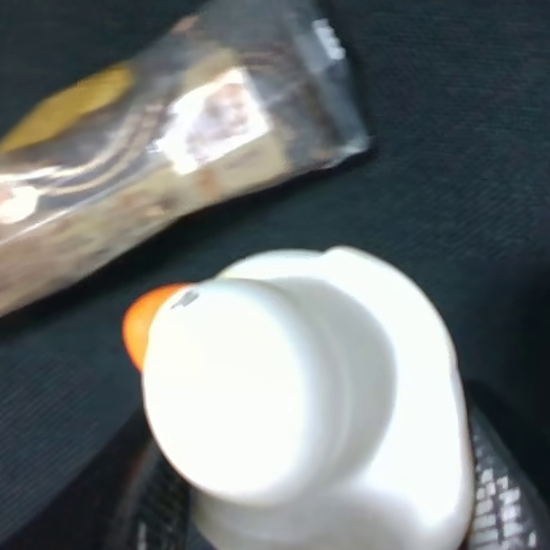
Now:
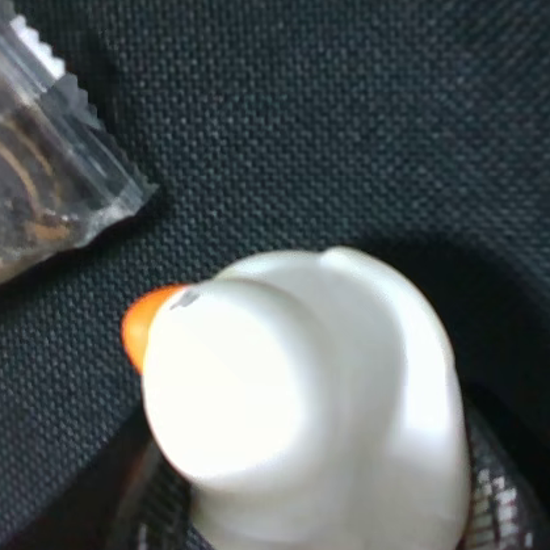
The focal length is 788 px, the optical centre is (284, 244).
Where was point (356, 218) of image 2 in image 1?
[499, 171]
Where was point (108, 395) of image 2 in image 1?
hidden
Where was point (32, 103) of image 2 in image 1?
[317, 74]
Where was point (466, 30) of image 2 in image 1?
out of view
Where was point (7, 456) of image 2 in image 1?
hidden
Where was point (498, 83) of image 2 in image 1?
out of view
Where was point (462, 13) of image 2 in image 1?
out of view
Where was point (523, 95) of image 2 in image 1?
out of view
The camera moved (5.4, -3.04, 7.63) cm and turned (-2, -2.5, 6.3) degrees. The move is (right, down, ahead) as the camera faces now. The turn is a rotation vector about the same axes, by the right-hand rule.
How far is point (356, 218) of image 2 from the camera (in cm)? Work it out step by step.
Same point in image 1: (499, 171)
Lens distortion: small
Without the rotation = (499, 171) rotated by (2, 2.5, -6.3) degrees = (526, 117)
Shift in x = 526 - 356 = 170 px
Pixels from centre = 526 - 284 = 242 px
Depth = (focal length × move right - pixels from centre × move ahead) / shift = (788 × 5.4 - 242 × 7.63) / 170 = (4255.2 - 1846.46) / 170 = 2408.74 / 170 = 14.2 cm
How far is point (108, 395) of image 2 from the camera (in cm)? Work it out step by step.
Same point in image 1: hidden, so can't triangulate
Estimated depth ≈ 15.5 cm
